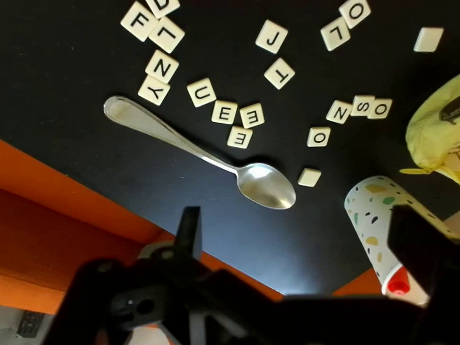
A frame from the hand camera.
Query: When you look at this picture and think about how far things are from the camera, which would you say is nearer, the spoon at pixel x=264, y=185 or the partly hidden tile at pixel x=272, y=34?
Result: The partly hidden tile
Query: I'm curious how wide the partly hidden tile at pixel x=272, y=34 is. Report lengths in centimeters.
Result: Approx. 1.9 cm
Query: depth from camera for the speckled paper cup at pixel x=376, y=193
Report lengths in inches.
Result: Approx. 13.9 in
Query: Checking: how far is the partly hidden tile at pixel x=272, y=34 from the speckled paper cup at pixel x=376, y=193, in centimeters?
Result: Approx. 19.1 cm
